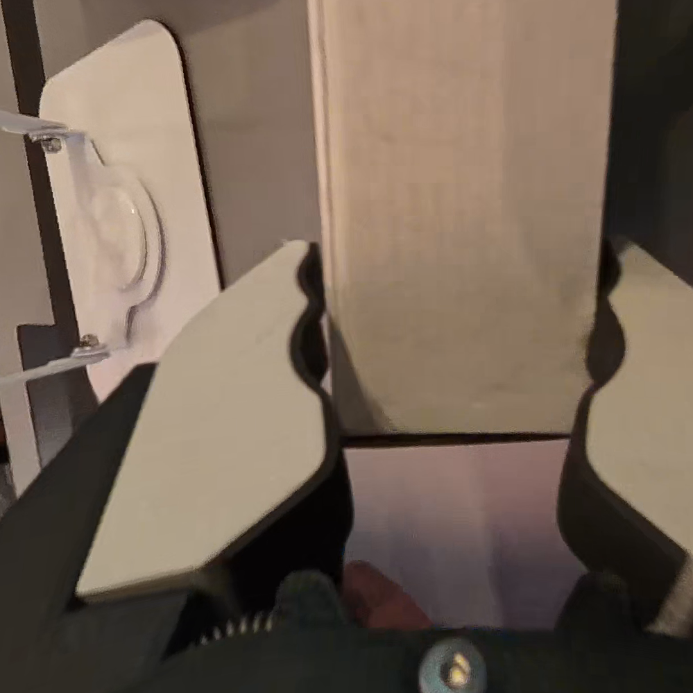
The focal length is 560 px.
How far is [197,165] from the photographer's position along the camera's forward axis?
0.318m

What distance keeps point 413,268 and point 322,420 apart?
0.036 metres

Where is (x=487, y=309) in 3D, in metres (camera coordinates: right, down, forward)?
(0.027, -0.007, 0.103)

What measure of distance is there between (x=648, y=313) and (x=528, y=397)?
29 millimetres

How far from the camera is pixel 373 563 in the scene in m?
0.295

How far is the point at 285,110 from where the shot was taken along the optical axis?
26.9cm

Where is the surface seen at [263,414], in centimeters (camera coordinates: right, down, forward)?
(-1.1, 0.9, 8.5)

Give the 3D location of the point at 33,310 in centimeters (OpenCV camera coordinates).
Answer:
(-24.0, -3.4, 50.4)

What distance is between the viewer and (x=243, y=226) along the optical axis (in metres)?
0.307

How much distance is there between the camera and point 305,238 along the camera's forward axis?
0.280 meters

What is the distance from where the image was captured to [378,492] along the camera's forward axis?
0.924 feet

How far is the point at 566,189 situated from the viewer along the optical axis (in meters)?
0.093

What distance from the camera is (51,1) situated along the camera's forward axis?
389 millimetres

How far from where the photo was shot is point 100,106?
1.212 ft
